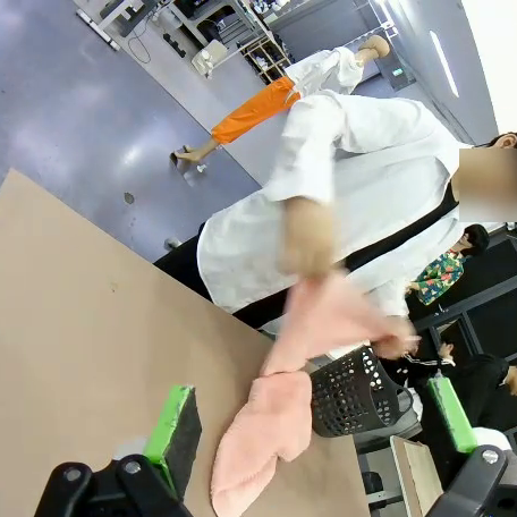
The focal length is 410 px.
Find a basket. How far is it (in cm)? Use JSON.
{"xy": [355, 399], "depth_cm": 99.7}
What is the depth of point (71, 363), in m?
0.500
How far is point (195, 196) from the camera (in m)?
2.866
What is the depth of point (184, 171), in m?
2.855
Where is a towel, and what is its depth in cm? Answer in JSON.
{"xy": [274, 427], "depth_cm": 75.6}
